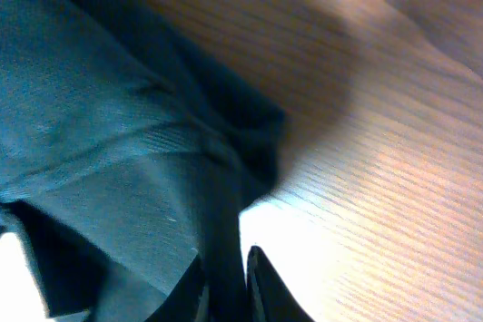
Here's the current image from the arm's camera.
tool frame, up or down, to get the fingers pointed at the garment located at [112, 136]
up

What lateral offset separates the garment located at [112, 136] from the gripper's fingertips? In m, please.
left 0.054m

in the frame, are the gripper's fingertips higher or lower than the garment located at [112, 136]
lower

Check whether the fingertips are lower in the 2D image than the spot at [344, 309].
no

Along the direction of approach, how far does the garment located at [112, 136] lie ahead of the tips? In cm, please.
5.4cm

